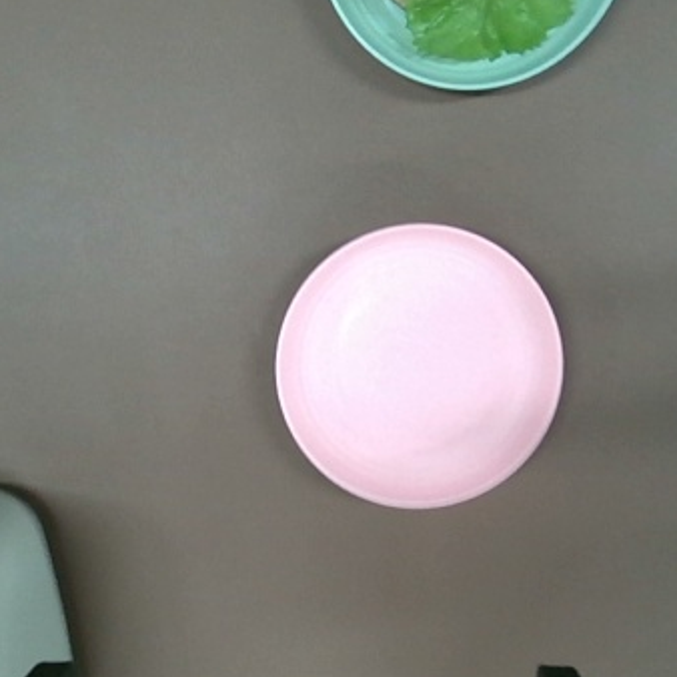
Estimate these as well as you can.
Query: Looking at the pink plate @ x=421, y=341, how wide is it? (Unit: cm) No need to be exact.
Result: 20 cm
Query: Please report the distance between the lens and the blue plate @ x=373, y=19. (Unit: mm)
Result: 503 mm
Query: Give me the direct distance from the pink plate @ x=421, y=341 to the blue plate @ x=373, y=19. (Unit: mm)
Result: 216 mm
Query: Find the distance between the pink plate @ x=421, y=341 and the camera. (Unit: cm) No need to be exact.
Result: 56 cm
